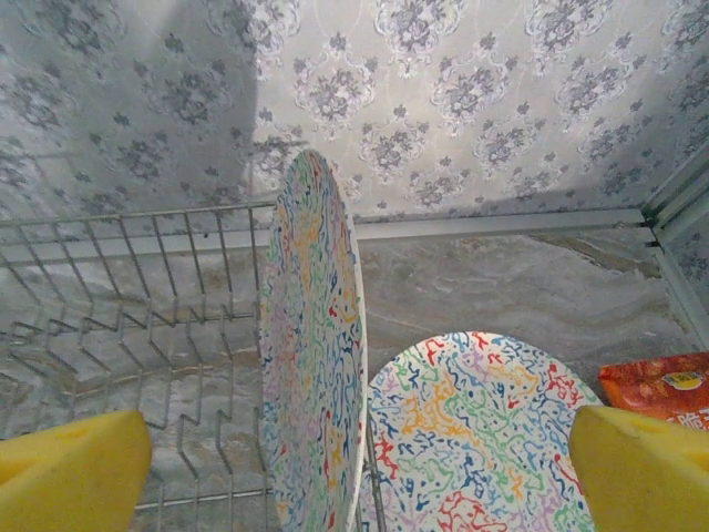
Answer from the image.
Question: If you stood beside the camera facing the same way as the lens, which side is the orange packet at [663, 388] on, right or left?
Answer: right

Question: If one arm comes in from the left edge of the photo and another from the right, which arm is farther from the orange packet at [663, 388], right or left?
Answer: left

